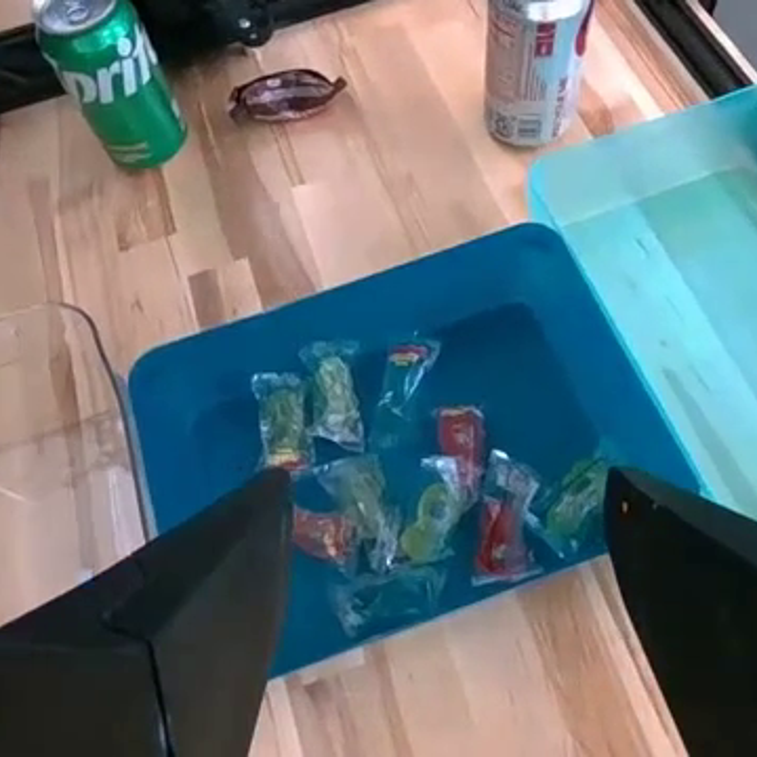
If the robot kept only the left half of the image, would the part of the blue bin @ <495, 295> still be visible?
Answer: no
Suppose the left side of the image were blacked out. Would the part of the blue bin @ <495, 295> be hidden?
Answer: no
